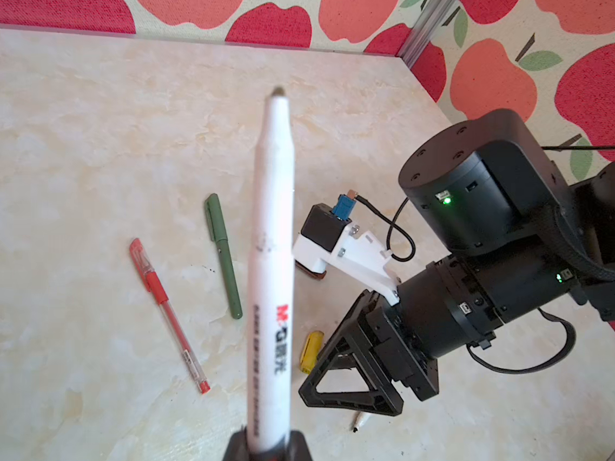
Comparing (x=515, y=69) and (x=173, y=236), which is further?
(x=515, y=69)

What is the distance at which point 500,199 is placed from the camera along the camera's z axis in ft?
0.684

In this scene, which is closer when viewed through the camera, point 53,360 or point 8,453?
point 8,453

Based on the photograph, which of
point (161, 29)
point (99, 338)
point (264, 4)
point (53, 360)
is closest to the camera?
point (53, 360)

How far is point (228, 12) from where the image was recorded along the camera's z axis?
1.959 feet

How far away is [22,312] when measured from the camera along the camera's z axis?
0.268 metres

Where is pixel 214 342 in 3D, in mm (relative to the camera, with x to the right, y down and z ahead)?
(-88, 98, 327)

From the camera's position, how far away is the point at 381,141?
63.4cm

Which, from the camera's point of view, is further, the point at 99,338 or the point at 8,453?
the point at 99,338

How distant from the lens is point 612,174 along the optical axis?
220mm

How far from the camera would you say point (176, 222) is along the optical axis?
1.228 ft

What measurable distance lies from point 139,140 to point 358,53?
1.912 feet

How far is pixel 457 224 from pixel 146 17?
54.2cm

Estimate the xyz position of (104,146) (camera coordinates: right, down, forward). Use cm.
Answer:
(-22.8, -8.8, 38.5)

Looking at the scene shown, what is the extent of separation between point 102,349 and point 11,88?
0.300 m

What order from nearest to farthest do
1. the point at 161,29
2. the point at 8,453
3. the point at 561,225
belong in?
1. the point at 561,225
2. the point at 8,453
3. the point at 161,29

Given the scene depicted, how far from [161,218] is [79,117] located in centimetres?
15.2

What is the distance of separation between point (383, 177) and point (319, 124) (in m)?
0.125

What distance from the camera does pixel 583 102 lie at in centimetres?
67.3

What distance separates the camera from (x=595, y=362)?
561 mm

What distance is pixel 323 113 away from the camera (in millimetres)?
603

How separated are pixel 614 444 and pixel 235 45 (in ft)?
2.526

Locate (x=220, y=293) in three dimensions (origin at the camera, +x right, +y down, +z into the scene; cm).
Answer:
(-8.9, 5.9, 35.6)
